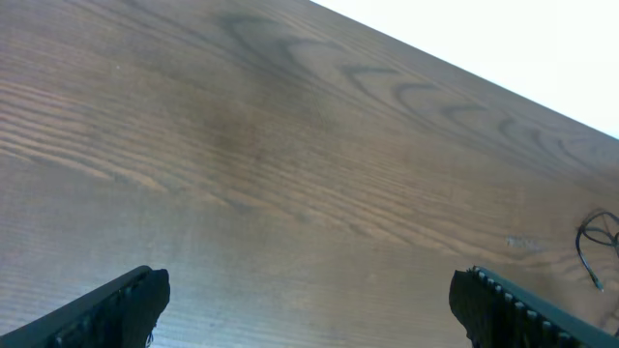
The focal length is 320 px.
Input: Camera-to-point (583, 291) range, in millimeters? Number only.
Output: 590
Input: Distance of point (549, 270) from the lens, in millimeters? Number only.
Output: 571
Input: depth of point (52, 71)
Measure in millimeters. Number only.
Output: 357
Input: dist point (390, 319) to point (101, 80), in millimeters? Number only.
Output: 486
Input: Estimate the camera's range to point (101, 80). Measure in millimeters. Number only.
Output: 373
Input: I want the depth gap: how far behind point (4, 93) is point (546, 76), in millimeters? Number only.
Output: 252
